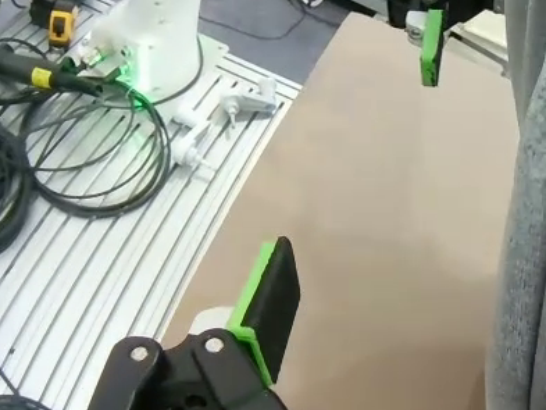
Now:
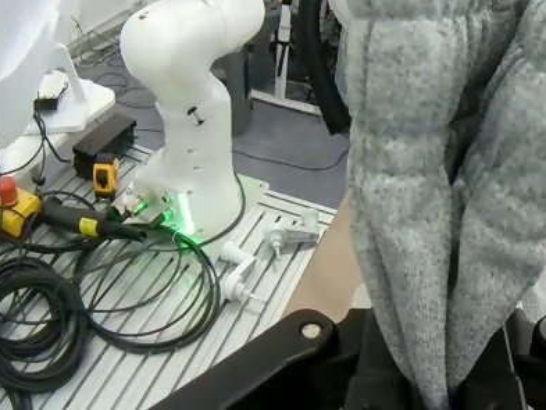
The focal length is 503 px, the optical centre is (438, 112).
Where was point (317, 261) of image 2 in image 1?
[281, 134]
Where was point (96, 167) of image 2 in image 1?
[54, 14]
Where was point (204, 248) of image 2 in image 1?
[158, 107]
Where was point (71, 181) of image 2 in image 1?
[25, 28]
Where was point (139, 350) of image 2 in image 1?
[83, 214]
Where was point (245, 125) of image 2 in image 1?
out of view
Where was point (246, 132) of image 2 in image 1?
out of view
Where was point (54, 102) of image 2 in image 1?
out of view
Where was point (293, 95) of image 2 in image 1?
out of view
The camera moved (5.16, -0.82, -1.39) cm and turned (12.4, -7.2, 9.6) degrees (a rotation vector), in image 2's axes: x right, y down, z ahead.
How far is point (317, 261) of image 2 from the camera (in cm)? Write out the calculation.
Same point in image 1: (281, 134)
Lens distortion: too large to triangulate
Estimated depth ≈ 58.9 cm
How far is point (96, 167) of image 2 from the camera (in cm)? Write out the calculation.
Same point in image 1: (54, 14)
Lens distortion: too large to triangulate
Estimated depth ≈ 73.0 cm
